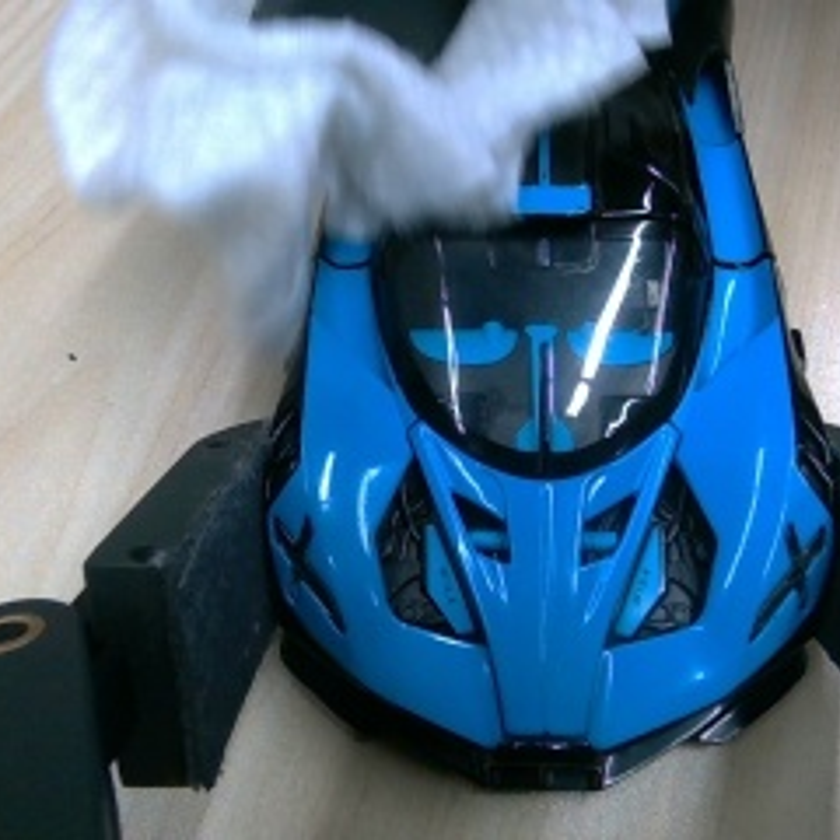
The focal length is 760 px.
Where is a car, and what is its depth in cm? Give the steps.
Position in the image: (547, 523)
Endpoints: (266, 478), (802, 358)
Apparent span = √((802 − 266)² + (478 − 358)²) = 549 px
Real span ≈ 6.1 cm
Distance = focal length × real span / apparent span = 760 × 6.1 / 549 = 8.4 cm
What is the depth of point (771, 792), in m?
0.093
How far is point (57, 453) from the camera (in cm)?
11.9
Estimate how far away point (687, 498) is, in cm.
7.8
